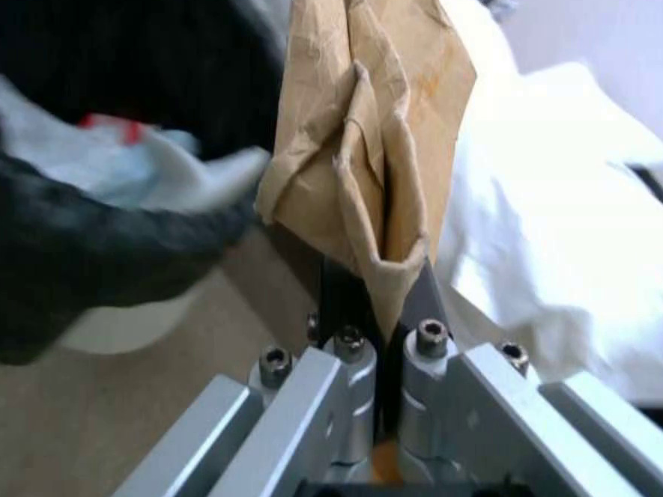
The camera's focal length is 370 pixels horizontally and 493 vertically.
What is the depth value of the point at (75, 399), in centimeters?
Looks like 51.8 cm.
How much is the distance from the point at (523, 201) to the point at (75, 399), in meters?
Estimated: 0.674 m.
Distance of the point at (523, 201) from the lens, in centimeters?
Roughly 52.0 cm from the viewpoint.
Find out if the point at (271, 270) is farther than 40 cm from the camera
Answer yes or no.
yes
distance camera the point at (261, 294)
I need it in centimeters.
Around 86.8 cm.
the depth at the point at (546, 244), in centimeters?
The camera is 50.7 cm from the point at (546, 244).
